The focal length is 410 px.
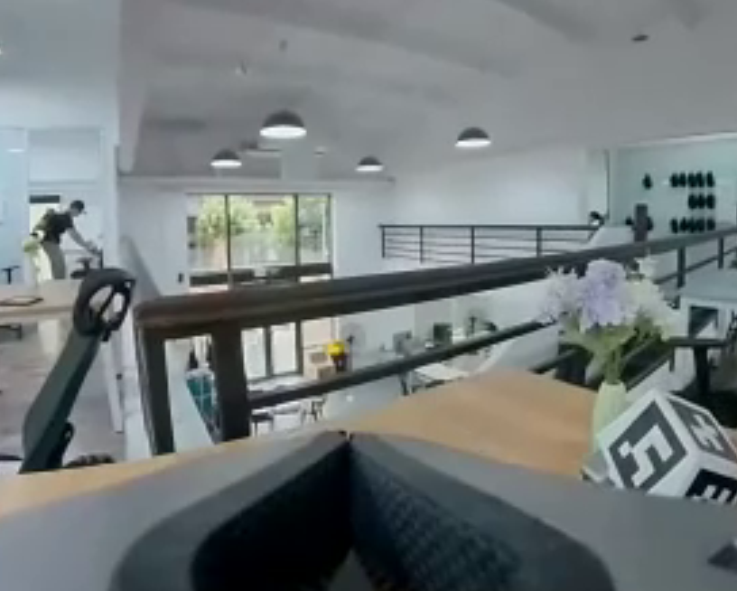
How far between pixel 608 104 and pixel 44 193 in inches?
280.92

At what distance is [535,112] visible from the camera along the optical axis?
5417 mm

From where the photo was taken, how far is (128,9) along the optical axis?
1.42m

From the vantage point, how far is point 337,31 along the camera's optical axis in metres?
4.33

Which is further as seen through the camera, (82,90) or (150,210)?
(150,210)

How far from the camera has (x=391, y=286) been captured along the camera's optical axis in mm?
1005

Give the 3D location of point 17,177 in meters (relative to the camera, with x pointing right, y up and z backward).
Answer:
(-4.054, 1.240, -3.674)

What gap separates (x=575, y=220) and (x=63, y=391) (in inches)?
247.96

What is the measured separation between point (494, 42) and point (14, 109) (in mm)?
6037

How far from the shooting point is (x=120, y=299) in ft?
3.27

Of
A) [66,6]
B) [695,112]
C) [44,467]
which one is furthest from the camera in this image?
[695,112]

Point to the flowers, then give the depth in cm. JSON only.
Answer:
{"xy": [605, 307], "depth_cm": 59.4}

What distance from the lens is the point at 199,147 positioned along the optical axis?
610.4 cm

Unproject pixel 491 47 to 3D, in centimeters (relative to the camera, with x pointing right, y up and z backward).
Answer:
(173.3, 333.2, -485.5)

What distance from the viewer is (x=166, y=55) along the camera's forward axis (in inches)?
176.82

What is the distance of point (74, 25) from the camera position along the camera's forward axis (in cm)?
345.6

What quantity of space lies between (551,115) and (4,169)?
7.12 m

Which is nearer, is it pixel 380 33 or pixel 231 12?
pixel 231 12
